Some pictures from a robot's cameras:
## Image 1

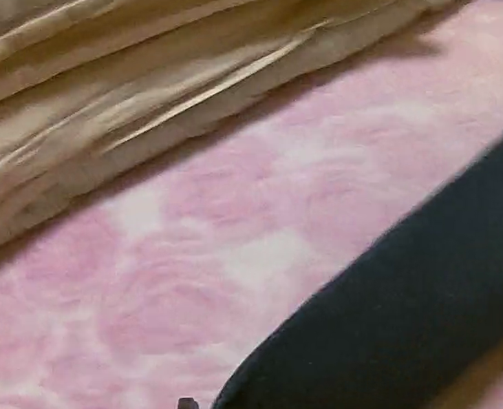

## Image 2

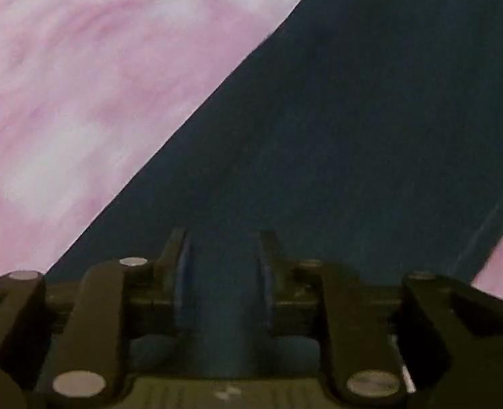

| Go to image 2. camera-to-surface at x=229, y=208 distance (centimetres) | 24.5 |
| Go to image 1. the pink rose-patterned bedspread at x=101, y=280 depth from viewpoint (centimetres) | 40.8 |
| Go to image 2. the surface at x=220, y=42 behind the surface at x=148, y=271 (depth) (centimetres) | 16.6 |
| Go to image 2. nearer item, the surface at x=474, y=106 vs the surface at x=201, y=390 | surface at x=201, y=390 |
